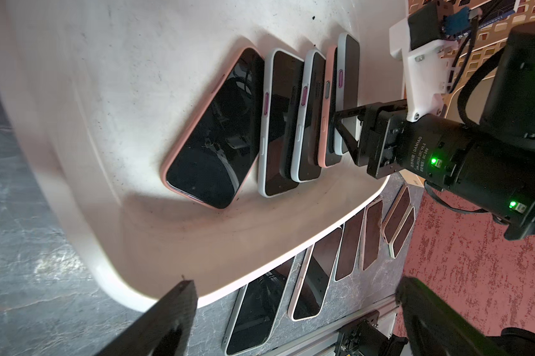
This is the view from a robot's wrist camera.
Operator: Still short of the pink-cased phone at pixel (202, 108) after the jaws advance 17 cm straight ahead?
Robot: No.
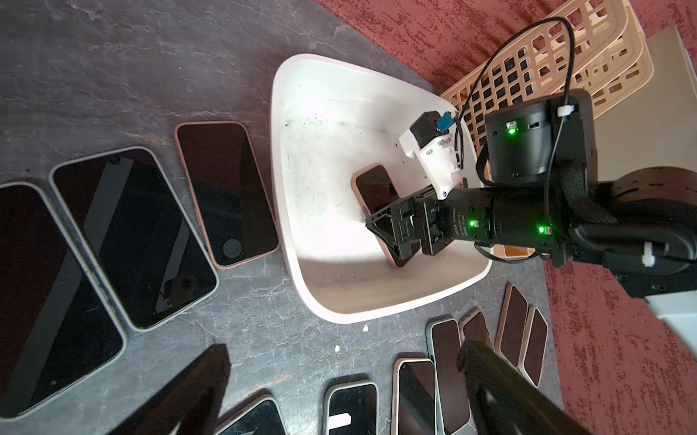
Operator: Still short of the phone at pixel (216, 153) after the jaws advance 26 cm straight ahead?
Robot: No.
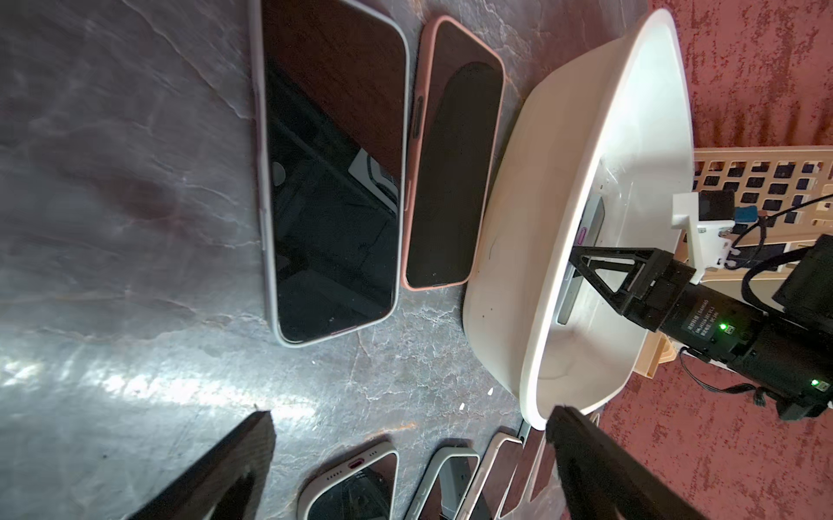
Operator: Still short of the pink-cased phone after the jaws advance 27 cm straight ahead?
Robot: No.
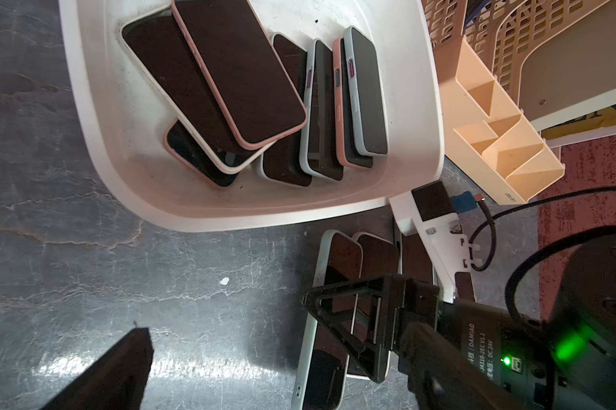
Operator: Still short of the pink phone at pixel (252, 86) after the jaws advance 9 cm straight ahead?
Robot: Yes.
